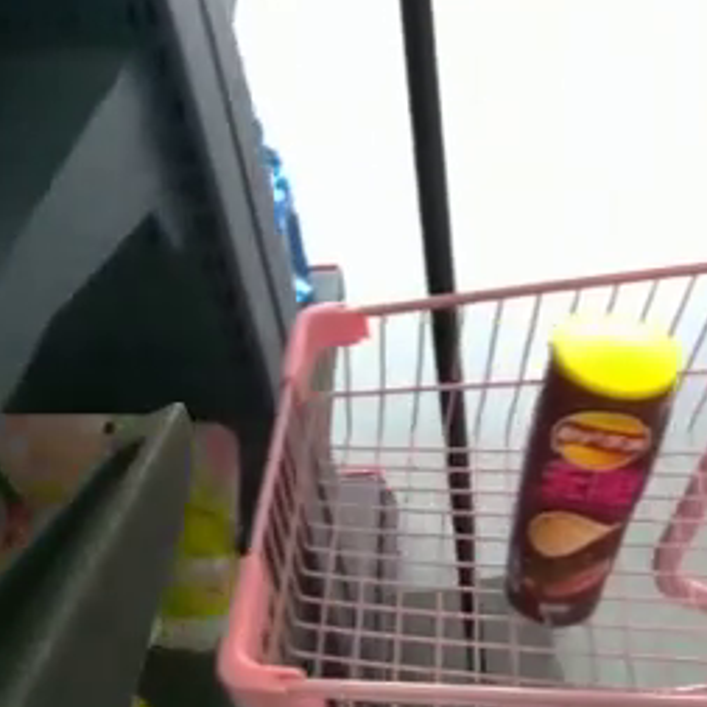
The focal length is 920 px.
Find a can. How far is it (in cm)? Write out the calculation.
Position in the image: (616, 359)
Endpoints: (526, 459), (643, 485)
Size in pixels = √((643 - 526)² + (485 - 459)²) = 120 px
Real size ≈ 6.1 cm
Depth = focal length × real size / size in pixels = 920 × 6.1 / 120 = 46.8 cm
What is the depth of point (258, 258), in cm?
53.9
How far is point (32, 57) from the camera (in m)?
0.390
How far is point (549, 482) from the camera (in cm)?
46.8
